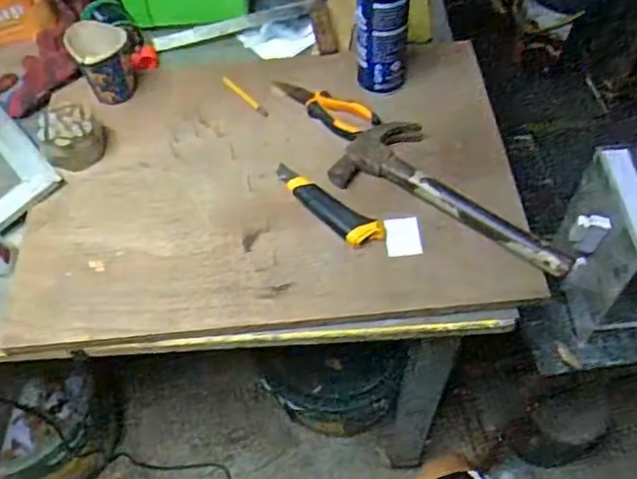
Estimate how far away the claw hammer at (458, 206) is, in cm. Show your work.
Edge pixels: (333, 164), (574, 263)
Real size parallel to the image plane ≈ 30.7 cm
Size in the image = √((574 - 333)² + (263 - 164)²) = 261 px
Focal length ≈ 640 px
Depth = focal length × real size / size in the image = 640 × 30.7 / 261 = 75.3 cm
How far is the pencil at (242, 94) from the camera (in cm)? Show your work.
Edge pixels: (222, 77), (267, 115)
Real size parallel to the image plane ≈ 8.1 cm
Size in the image = √((267 - 222)² + (115 - 77)²) = 59 px
Depth = focal length × real size / size in the image = 640 × 8.1 / 59 = 87.9 cm
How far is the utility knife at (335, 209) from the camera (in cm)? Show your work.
Edge pixels: (276, 173), (385, 237)
Real size parallel to the image plane ≈ 15.0 cm
Size in the image = √((385 - 276)² + (237 - 173)²) = 126 px
Depth = focal length × real size / size in the image = 640 × 15.0 / 126 = 76.2 cm
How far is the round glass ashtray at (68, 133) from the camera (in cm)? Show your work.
Edge pixels: (36, 136), (107, 136)
Real size parallel to the image plane ≈ 9.0 cm
Size in the image = 107 - 36 = 71 px
Depth = focal length × real size / size in the image = 640 × 9.0 / 71 = 81.1 cm
